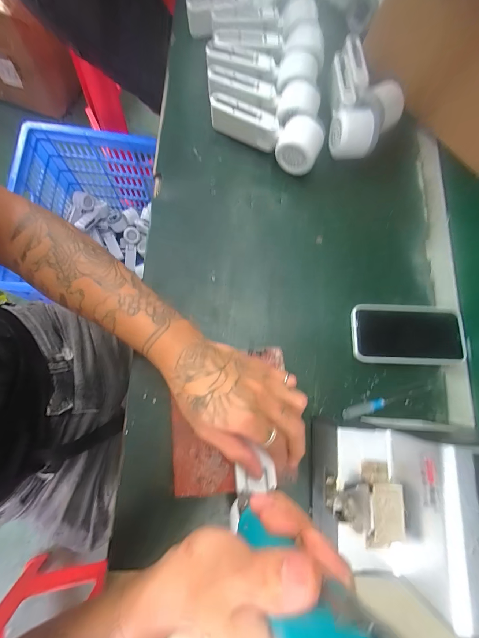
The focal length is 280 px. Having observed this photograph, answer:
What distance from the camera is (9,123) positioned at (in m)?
1.253

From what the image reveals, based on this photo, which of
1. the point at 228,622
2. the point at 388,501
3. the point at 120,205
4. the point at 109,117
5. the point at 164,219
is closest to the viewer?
the point at 228,622

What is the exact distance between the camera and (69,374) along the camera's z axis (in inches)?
17.67

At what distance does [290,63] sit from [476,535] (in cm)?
58.1

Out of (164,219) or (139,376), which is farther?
(164,219)

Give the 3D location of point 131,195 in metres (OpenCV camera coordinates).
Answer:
(-0.399, -0.454, 1.040)

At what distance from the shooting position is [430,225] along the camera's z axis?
1.355ft

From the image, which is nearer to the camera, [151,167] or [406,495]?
[406,495]

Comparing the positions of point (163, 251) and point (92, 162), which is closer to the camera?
point (163, 251)

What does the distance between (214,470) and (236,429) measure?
0.082 metres

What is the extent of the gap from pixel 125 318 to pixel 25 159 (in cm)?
87.0

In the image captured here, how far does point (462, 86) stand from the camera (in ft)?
1.365

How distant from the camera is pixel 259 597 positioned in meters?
0.141

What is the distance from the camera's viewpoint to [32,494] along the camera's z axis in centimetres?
40.7

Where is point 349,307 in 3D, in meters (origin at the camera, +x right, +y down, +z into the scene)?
(0.154, -0.016, 0.395)

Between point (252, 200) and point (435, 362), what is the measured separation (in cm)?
32.8

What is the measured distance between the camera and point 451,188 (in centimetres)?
100.7

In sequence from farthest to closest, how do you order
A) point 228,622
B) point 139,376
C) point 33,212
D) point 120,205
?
1. point 120,205
2. point 139,376
3. point 33,212
4. point 228,622

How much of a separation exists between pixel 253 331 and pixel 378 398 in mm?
181

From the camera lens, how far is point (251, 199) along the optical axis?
0.400 m

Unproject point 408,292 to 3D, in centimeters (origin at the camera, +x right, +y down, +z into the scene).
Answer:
(23.8, -3.7, 39.6)

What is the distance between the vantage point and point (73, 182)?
3.190ft

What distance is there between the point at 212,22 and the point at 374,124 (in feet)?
0.941
